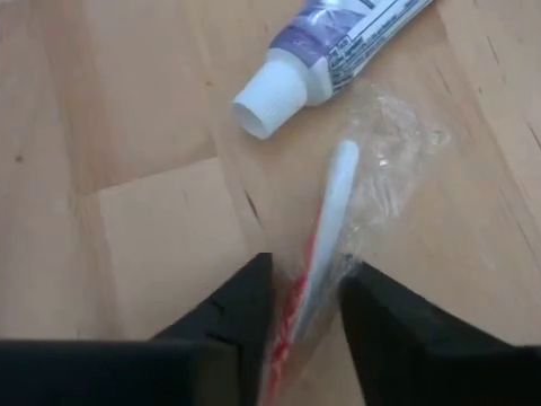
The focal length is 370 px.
The vector from the wrapped red-white toothbrush seen at (317, 246) to the toothpaste tube seen at (335, 45) has a length of 57 mm.
From where the picture was taken, the spot at pixel (301, 311) is about 99 mm away.
The distance separating the spot at pixel (301, 311) and the spot at pixel (528, 277) is roughly 73 mm.
The toothpaste tube seen at (335, 45) is at a depth of 104 mm.
The depth of the wrapped red-white toothbrush seen at (317, 246) is 105 mm.
Comparing the spot at pixel (506, 23) with the spot at pixel (504, 317), the object at greater depth is the spot at pixel (506, 23).
From the lens, the spot at pixel (528, 277) is about 111 mm away.
In camera coordinates, the spot at pixel (452, 272) has a depth of 111 mm.
